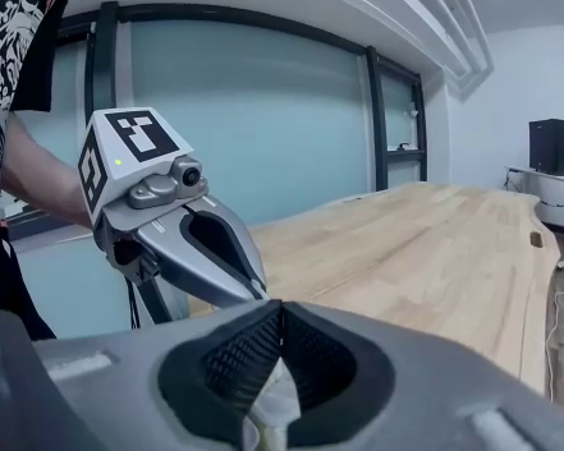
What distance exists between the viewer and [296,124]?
102.4 centimetres

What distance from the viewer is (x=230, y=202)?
962 millimetres

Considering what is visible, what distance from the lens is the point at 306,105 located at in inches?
40.23

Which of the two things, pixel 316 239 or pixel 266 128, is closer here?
pixel 316 239

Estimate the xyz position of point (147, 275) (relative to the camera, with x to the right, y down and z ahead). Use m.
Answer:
(-0.132, 0.052, 0.168)

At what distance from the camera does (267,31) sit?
78.2 centimetres

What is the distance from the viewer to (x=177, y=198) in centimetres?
15.4

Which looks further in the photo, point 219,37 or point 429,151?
point 429,151

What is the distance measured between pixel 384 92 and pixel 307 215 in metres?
1.496

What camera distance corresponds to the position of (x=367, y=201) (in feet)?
2.580

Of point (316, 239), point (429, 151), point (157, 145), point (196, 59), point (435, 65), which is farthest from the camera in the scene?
point (429, 151)

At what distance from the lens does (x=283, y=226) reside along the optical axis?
24.03 inches

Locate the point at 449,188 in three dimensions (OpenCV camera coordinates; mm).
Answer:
(904, -182, 844)

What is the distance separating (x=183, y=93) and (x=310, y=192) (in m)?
0.881

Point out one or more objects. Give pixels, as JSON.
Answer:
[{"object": "glass wall", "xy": [251, 129]}]

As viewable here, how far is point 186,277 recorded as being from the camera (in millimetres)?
126

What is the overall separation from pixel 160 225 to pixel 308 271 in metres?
0.284

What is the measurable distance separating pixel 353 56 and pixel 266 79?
0.813 metres
